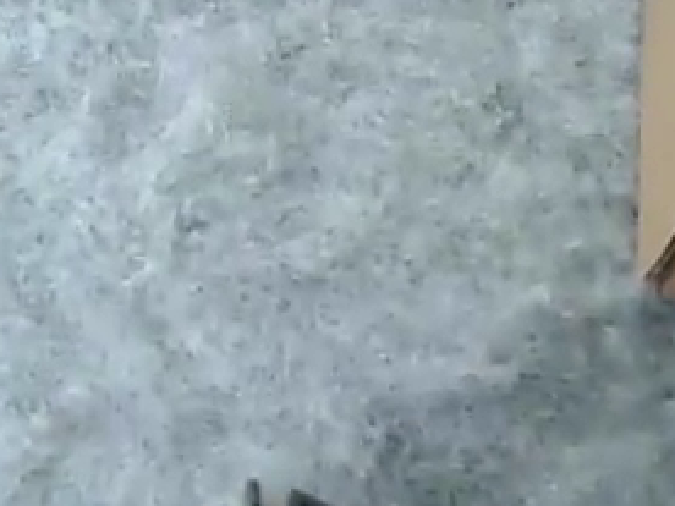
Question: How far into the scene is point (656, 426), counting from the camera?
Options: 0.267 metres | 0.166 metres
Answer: 0.166 metres

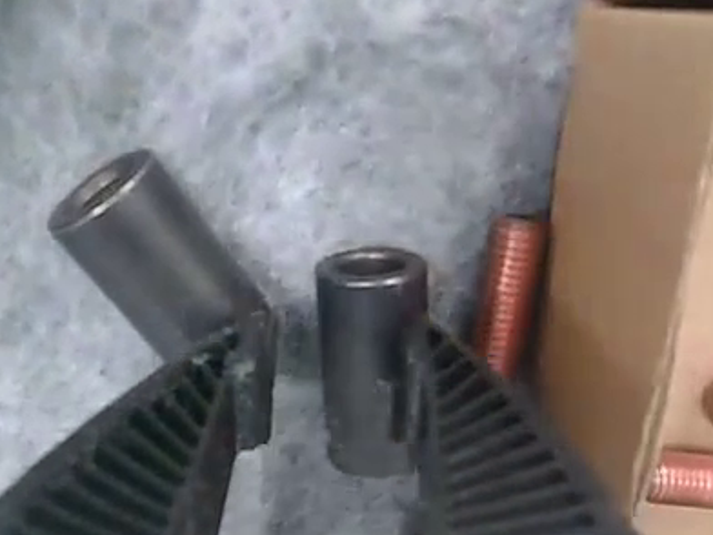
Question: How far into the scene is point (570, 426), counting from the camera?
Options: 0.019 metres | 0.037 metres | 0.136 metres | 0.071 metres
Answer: 0.136 metres

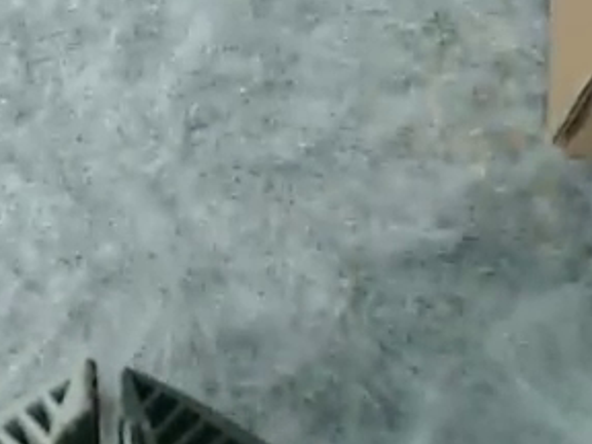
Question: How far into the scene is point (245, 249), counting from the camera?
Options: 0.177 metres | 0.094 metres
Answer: 0.177 metres

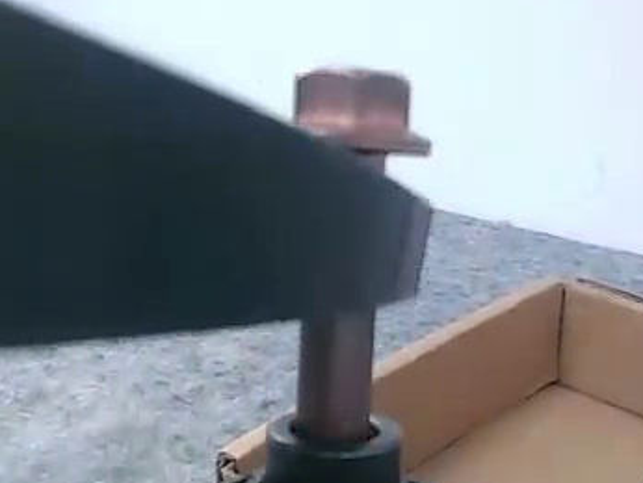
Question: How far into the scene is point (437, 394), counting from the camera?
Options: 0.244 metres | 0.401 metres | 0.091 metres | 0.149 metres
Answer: 0.244 metres

